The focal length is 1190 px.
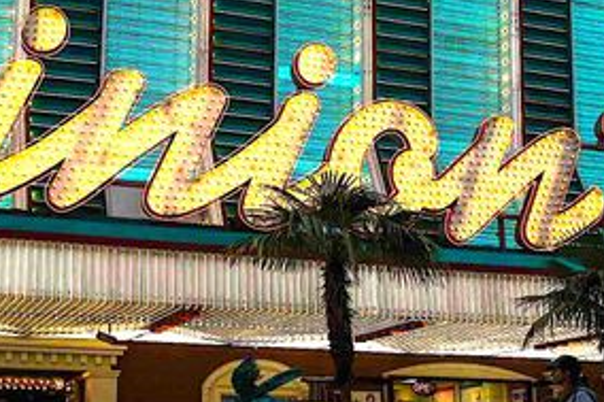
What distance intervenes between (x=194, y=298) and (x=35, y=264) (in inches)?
103

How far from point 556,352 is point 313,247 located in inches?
457

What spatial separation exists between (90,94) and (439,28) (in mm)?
8357

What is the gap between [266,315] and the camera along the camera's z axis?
21.3m

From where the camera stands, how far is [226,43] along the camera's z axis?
25.9m

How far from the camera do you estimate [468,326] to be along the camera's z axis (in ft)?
73.8

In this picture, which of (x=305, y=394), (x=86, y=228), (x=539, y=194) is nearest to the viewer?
(x=86, y=228)

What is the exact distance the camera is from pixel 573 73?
28989 millimetres

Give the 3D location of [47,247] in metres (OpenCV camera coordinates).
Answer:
(-3.85, 0.70, 17.74)

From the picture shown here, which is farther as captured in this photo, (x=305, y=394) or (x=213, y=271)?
(x=305, y=394)

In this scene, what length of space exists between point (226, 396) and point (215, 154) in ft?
17.1

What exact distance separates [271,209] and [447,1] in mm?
10933

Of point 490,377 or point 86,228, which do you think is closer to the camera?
point 86,228

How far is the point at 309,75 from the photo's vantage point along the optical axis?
22629mm

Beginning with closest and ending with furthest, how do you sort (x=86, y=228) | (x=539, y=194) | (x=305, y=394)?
1. (x=86, y=228)
2. (x=539, y=194)
3. (x=305, y=394)

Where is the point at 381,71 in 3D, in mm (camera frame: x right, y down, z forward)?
(1748, -2889, 27084)

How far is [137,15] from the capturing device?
82.9 ft

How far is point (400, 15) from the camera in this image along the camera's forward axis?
27565mm

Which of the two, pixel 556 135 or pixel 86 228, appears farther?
pixel 556 135

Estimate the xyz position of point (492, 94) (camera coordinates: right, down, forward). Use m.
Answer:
(4.34, -2.43, 28.19)

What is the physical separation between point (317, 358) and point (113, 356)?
4.58m

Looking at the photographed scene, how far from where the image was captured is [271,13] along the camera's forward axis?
2637cm

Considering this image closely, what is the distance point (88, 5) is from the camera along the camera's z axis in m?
24.8
